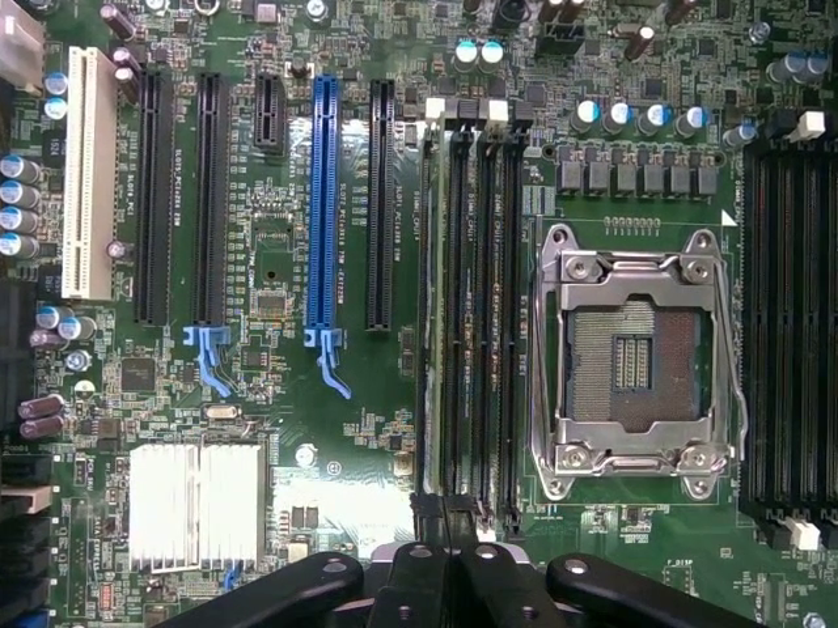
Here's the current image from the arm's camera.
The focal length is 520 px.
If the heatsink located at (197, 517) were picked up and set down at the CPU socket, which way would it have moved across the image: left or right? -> right
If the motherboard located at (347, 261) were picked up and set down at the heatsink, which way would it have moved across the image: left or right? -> left
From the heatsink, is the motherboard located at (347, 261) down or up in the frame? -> up
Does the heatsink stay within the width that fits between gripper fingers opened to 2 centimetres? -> no
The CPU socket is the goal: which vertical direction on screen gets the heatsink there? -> up
